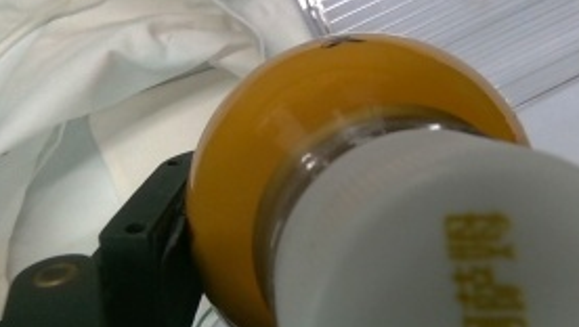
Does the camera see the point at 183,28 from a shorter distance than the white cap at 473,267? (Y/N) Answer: N
